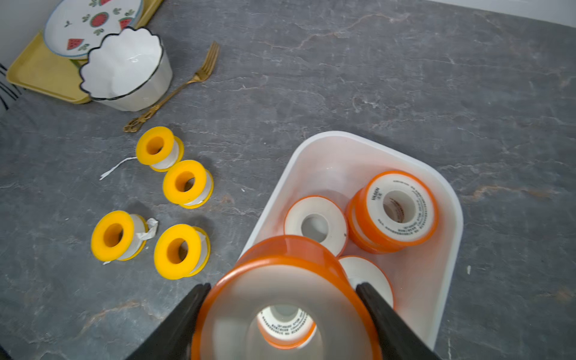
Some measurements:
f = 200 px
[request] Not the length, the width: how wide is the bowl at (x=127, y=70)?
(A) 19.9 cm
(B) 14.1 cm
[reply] B
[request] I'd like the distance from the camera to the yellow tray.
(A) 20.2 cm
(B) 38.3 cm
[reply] B
